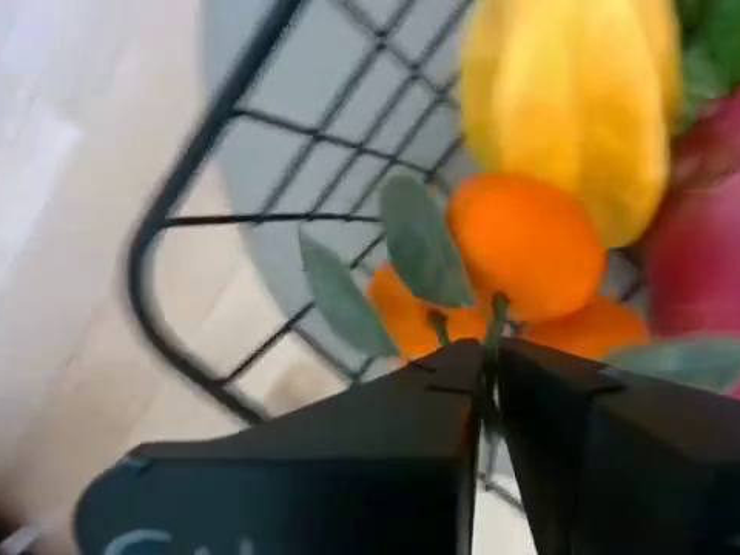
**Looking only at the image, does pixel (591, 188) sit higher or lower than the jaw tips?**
higher

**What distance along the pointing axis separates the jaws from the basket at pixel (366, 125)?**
5.2 inches

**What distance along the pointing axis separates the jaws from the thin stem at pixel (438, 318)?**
1.6 inches

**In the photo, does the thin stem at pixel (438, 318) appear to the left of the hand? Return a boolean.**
true

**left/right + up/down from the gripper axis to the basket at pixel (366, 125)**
1.7 inches left, 1.8 inches up

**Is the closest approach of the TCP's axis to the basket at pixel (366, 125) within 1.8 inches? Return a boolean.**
false

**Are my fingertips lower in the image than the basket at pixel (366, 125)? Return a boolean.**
true

